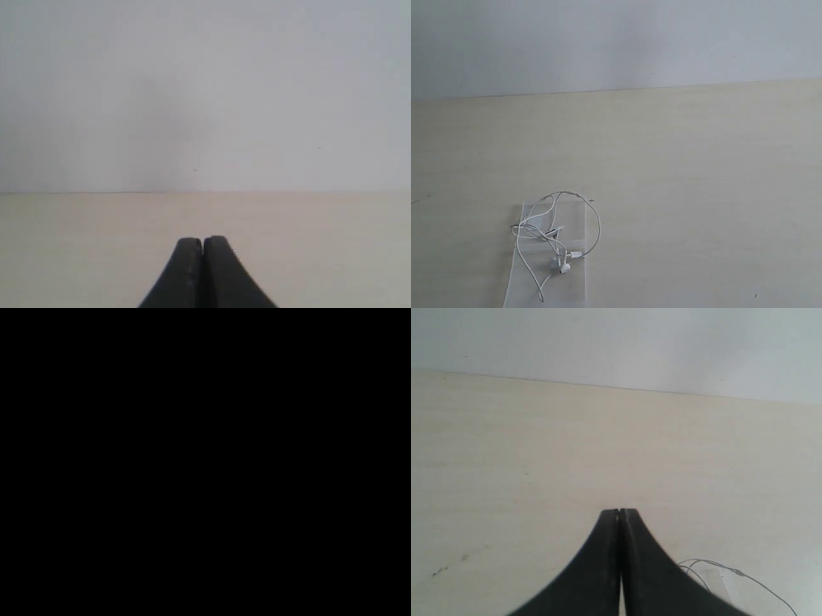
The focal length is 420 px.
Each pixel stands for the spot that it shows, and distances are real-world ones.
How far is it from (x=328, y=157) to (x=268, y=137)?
10.4 centimetres

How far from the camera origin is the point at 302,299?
0.465 m

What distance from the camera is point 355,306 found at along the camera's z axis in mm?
451

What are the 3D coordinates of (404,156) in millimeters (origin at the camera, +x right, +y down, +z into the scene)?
(319, 4, 685)

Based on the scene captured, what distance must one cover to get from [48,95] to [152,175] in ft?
0.747

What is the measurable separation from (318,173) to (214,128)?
191mm

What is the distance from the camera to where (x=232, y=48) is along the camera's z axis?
0.654 m

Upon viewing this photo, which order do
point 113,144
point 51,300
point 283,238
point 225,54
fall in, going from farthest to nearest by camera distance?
1. point 113,144
2. point 225,54
3. point 283,238
4. point 51,300

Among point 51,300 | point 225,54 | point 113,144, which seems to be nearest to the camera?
point 51,300

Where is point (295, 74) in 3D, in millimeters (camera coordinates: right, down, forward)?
(141, -125, 657)

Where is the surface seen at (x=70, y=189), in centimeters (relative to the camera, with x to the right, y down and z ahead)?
(-25.4, 6.7, 78.6)

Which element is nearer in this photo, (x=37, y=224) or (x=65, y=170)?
(x=37, y=224)

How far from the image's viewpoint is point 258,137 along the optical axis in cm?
70.2

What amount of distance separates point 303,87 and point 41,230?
0.465 m

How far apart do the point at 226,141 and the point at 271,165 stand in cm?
8.8

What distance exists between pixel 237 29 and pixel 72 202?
0.412 metres

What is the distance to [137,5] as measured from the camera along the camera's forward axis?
2.127 ft

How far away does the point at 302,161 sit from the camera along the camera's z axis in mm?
709

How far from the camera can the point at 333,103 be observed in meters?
0.666

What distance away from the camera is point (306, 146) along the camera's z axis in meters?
0.699

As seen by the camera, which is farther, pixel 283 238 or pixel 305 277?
pixel 283 238

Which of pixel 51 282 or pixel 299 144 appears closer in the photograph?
pixel 51 282

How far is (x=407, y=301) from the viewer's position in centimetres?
45.6
